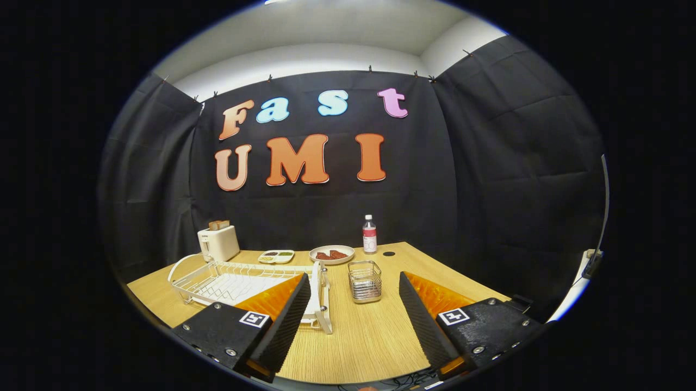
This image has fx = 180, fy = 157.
Can you see whether the dish rack at (217, 280) or pixel (320, 328) is farther from the camera? Reply in plain English.
Answer:
The dish rack at (217, 280), I'd say.
From where this photo was taken, how far away is pixel (495, 251)? Reply in plain English.
Answer:
That's 64.6 cm.
Say the depth of pixel (292, 98). Reply in plain English.
Answer:
88.5 cm.
At what distance from the camera does pixel (294, 200) appear? Reply in plain English.
Answer:
Pixel (294, 200) sits about 89.6 cm away.
